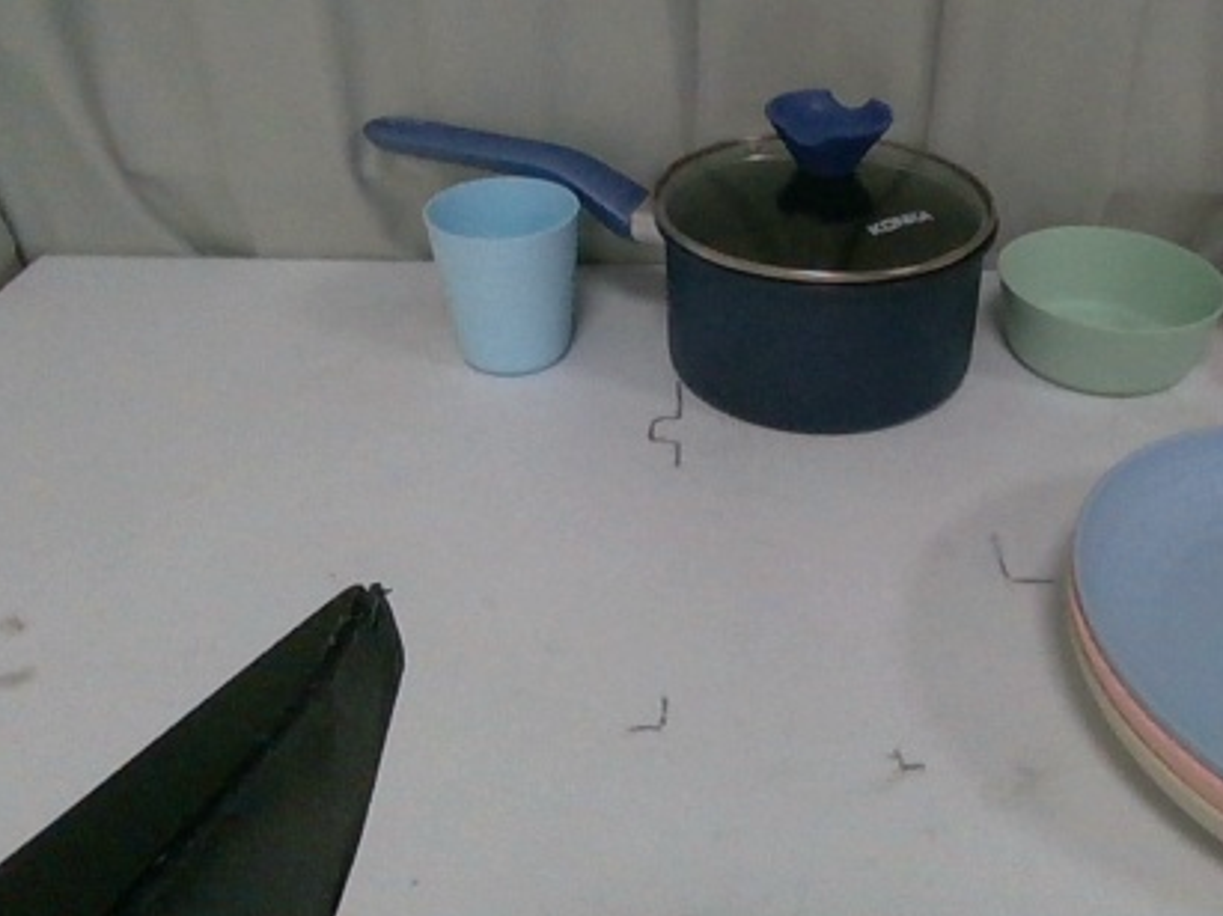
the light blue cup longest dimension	10.2 centimeters
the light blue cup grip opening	6.5 centimeters
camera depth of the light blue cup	62.0 centimeters
